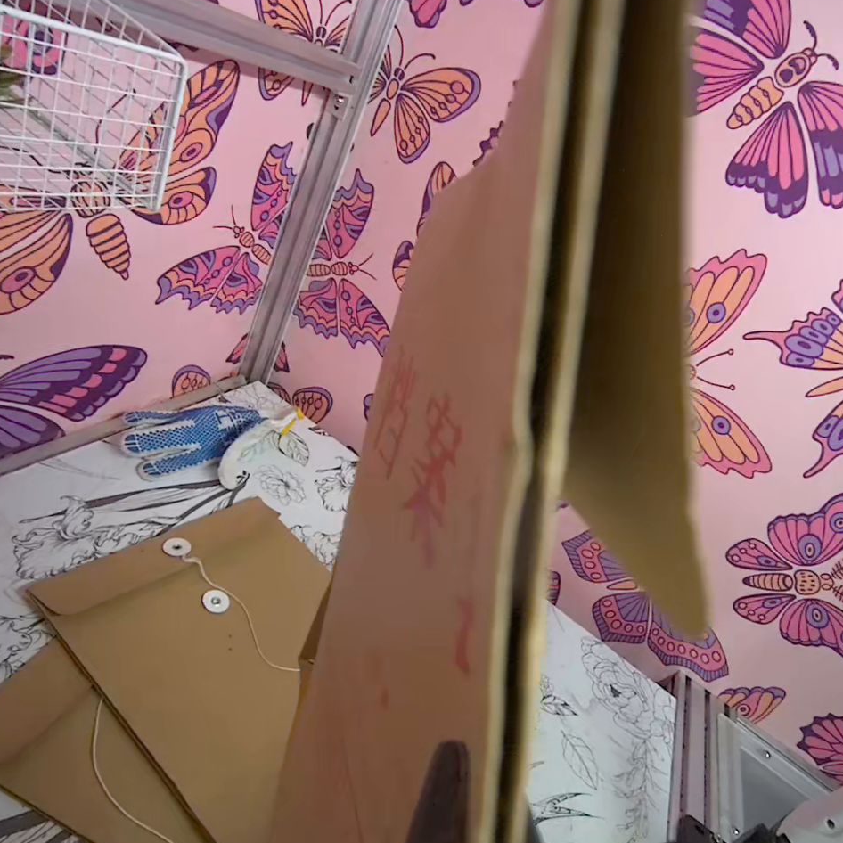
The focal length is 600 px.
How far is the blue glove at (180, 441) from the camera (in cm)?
65.7
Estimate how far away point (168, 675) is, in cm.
48.5
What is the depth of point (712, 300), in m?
0.67
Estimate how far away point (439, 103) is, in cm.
70.5
